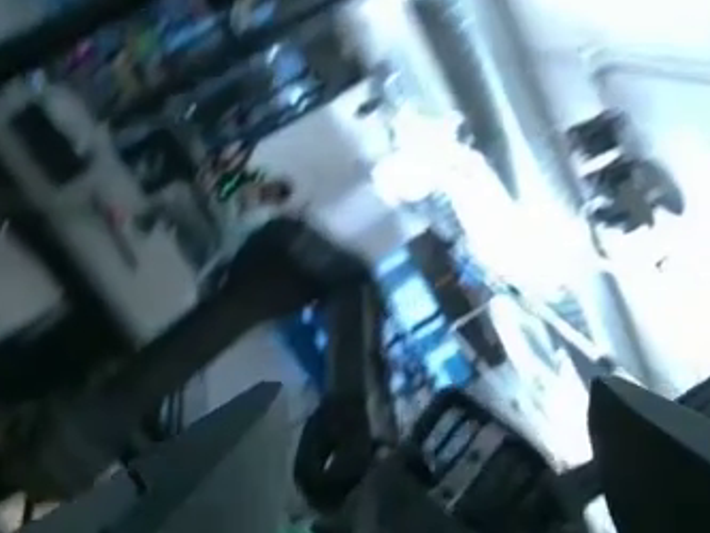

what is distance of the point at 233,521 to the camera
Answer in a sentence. The image puts the point at 233,521 at a depth of 0.08 meters.
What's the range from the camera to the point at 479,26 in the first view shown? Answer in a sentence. The point at 479,26 in the first view shown lies at roughly 4.15 meters from the camera.
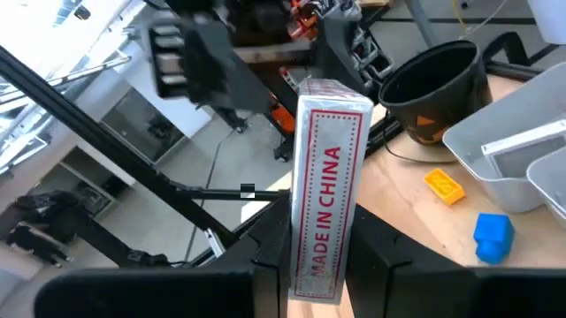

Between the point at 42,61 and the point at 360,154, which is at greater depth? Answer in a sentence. For the point at 42,61 versus the point at 360,154, the deeper object is the point at 42,61.
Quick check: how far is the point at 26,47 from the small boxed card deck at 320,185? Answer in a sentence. Going straight from the point at 26,47 to the small boxed card deck at 320,185 covers 4.52 meters.
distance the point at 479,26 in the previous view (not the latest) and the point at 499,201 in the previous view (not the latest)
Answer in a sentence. The real-world distance between the point at 479,26 in the previous view (not the latest) and the point at 499,201 in the previous view (not the latest) is approximately 1.15 meters.
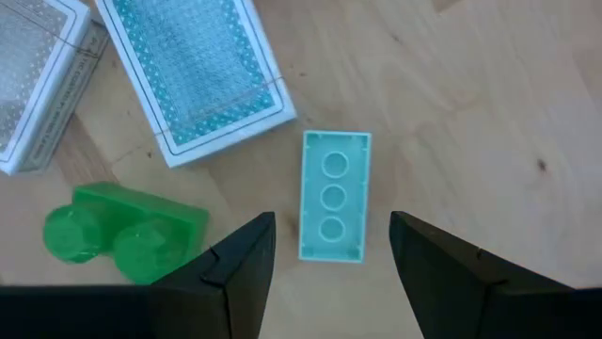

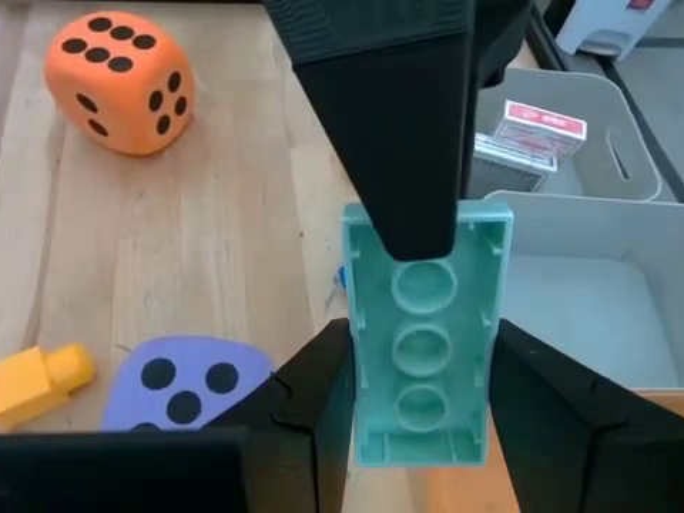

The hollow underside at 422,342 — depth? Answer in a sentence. Looking through the camera, the hollow underside at 422,342 is about 0.10 meters away.
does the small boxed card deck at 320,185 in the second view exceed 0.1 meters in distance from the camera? No.
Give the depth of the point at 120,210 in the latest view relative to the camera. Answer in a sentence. The range from the camera to the point at 120,210 in the latest view is 0.38 meters.
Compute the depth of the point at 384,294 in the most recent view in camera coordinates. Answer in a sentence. The point at 384,294 in the most recent view has a depth from the camera of 0.09 meters.
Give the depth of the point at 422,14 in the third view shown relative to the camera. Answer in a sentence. Measured from the camera, the point at 422,14 in the third view shown is 0.14 meters away.
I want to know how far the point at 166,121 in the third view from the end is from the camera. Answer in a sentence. The z-distance from the camera to the point at 166,121 in the third view from the end is 5.02 meters.
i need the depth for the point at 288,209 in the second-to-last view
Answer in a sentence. The distance between the lens and the point at 288,209 in the second-to-last view is 0.16 meters.
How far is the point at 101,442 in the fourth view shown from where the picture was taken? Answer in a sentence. The distance from the camera to the point at 101,442 in the fourth view shown is 0.04 meters.
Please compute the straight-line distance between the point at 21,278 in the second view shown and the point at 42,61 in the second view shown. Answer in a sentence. Between the point at 21,278 in the second view shown and the point at 42,61 in the second view shown, the distance is 3.11 meters.
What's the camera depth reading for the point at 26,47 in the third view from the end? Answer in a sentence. The z-distance from the camera to the point at 26,47 in the third view from the end is 3.24 meters.
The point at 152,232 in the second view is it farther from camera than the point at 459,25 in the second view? Yes.
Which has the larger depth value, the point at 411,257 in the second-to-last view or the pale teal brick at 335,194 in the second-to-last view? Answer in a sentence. For the point at 411,257 in the second-to-last view versus the pale teal brick at 335,194 in the second-to-last view, the deeper object is the pale teal brick at 335,194 in the second-to-last view.
